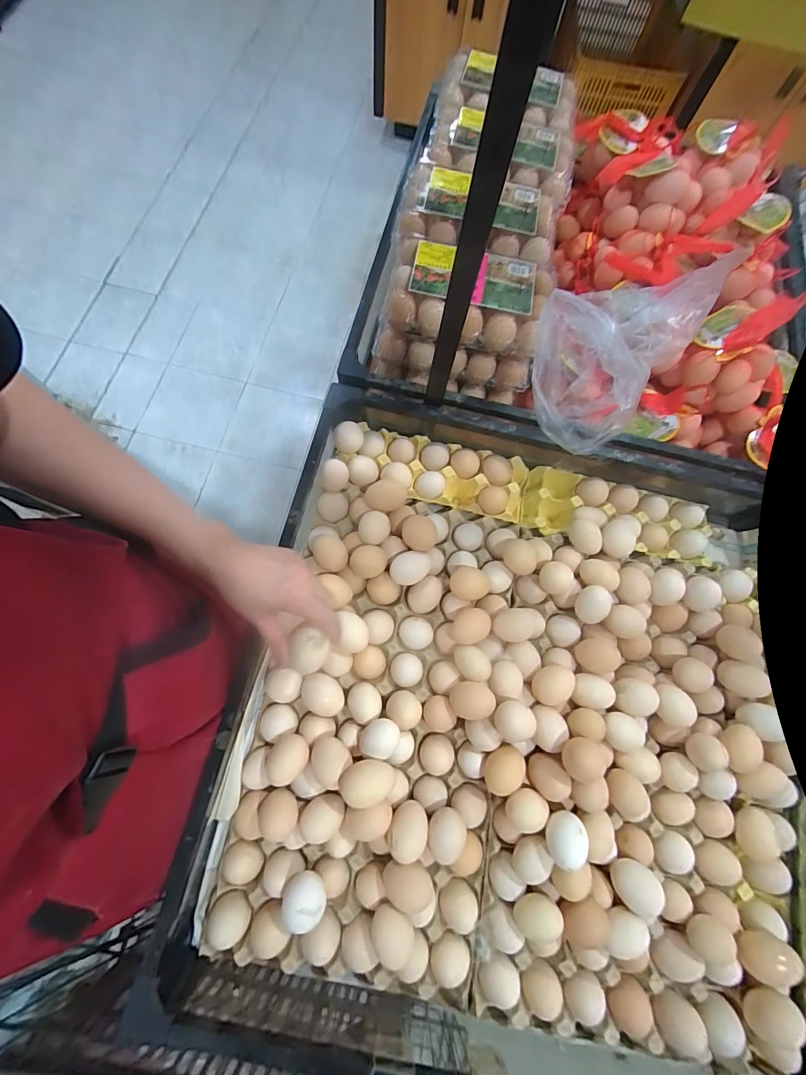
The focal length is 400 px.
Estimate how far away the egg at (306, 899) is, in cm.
43.2
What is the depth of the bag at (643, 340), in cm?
52.3
